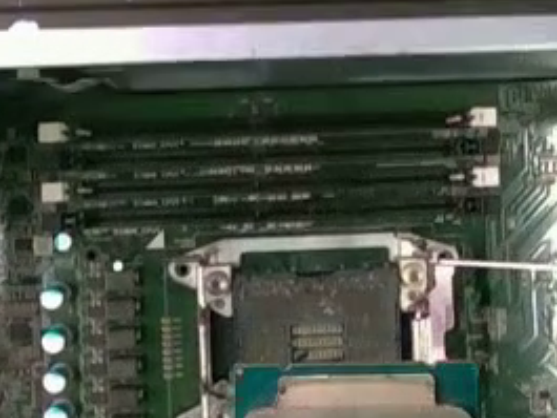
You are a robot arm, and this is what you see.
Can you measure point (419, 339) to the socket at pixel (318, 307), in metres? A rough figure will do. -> My estimate is 0.04 metres.
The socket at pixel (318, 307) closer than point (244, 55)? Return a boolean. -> False
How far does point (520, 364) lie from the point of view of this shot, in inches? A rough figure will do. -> Close to 12 inches.
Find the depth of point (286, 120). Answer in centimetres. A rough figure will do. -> The depth is 30 centimetres.
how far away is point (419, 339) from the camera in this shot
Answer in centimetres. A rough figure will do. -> Looks like 30 centimetres.
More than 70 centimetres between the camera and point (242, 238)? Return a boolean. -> False
